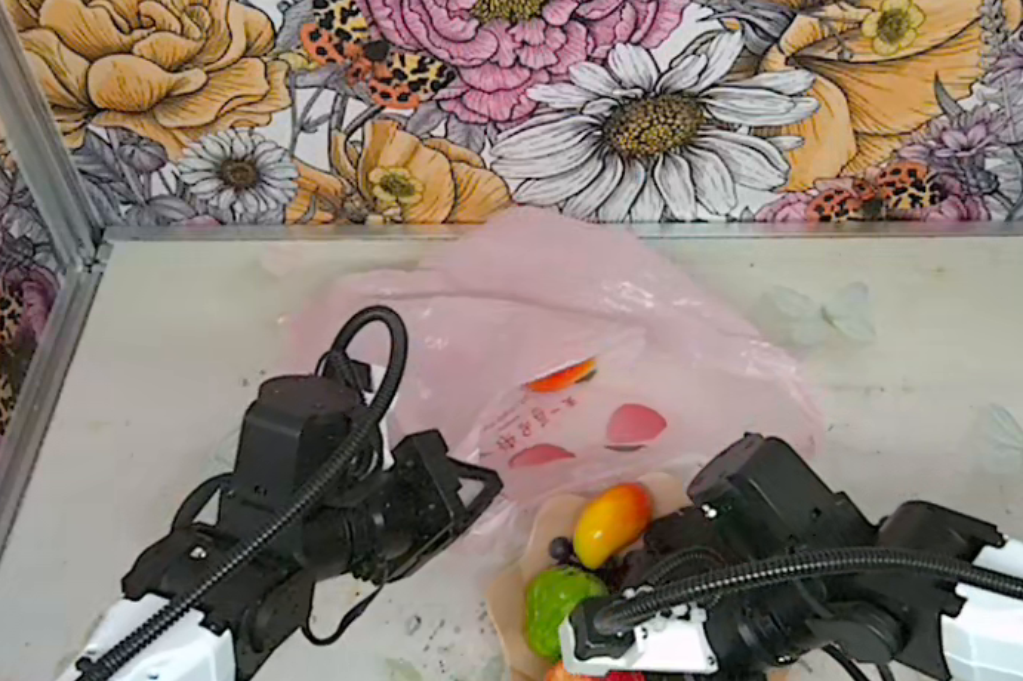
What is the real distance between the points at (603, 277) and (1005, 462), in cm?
41.7
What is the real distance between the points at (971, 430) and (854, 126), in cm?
34.0
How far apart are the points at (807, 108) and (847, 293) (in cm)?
19.8
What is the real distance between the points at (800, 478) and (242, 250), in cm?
80.9
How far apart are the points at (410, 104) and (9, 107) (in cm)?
39.5
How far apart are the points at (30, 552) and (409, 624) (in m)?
0.34
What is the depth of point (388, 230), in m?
1.30
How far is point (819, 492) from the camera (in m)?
0.64
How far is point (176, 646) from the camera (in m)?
0.54
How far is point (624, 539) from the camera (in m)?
0.92
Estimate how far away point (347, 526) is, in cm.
68.0
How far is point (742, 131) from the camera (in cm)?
119.1
